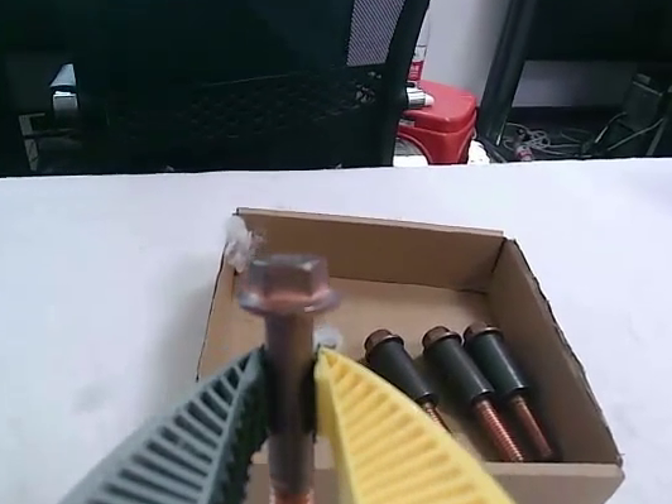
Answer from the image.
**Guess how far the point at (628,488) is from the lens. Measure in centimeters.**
25.3

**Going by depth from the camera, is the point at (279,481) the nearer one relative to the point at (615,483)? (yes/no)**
yes

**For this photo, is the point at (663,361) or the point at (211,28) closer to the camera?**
point at (663,361)

